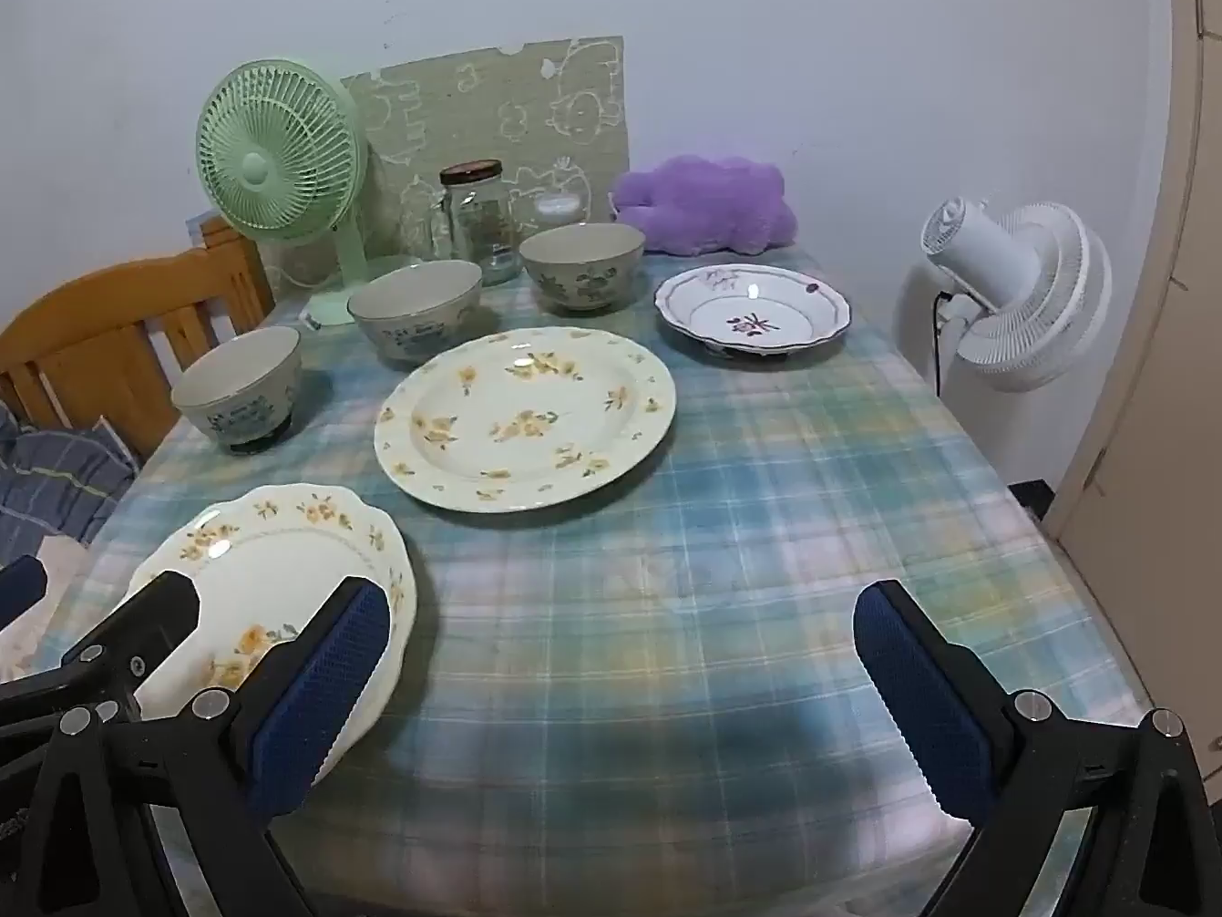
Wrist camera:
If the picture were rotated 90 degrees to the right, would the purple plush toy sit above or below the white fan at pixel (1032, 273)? above
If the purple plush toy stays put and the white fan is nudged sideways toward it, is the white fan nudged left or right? left
